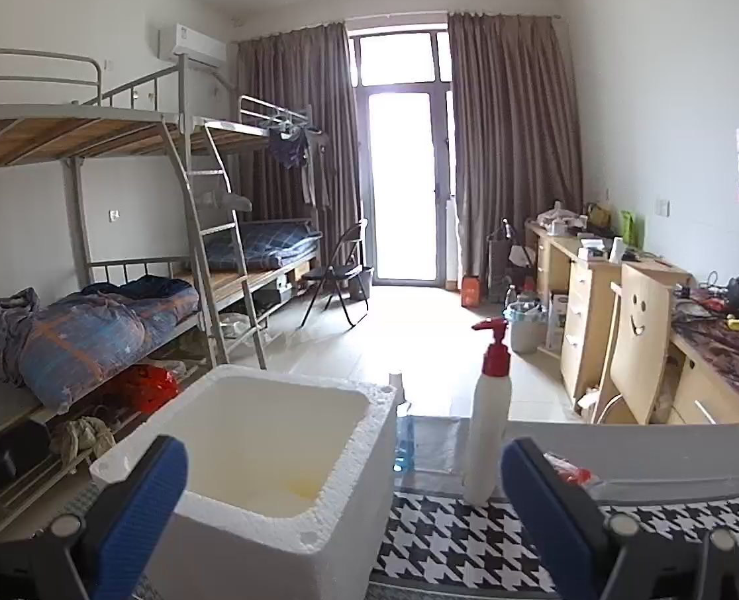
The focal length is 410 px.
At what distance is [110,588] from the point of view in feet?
0.175

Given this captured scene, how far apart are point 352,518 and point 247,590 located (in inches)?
3.22

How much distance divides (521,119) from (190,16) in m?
3.216

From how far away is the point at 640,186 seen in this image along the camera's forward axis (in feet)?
6.648

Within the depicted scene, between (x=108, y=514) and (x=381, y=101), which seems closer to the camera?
(x=108, y=514)

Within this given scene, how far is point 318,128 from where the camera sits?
3641mm

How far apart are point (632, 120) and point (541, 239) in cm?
111.8

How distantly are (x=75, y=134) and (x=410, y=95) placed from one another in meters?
3.023

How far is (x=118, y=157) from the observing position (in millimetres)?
2388

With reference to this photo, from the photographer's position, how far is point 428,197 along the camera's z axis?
12.497 feet

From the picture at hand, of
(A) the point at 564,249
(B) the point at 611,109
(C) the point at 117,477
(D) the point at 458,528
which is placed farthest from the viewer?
(B) the point at 611,109

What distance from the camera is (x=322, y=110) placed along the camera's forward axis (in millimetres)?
3587

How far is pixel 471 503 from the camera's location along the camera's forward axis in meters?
0.380

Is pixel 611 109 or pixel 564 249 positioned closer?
pixel 564 249

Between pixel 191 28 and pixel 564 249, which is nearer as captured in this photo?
pixel 564 249

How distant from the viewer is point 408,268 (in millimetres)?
4043

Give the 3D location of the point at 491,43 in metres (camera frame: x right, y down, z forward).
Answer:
(1.159, -2.386, 3.090)

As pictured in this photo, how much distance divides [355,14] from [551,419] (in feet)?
12.522

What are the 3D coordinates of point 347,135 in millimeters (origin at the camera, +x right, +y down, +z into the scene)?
(-185, -1551, 3609)

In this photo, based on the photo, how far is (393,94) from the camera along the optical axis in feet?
11.834

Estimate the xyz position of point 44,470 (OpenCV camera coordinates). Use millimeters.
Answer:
(-1343, 689, 1162)

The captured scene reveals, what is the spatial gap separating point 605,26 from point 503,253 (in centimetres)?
205.5

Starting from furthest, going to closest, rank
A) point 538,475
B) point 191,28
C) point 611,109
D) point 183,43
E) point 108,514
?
point 191,28
point 183,43
point 611,109
point 538,475
point 108,514
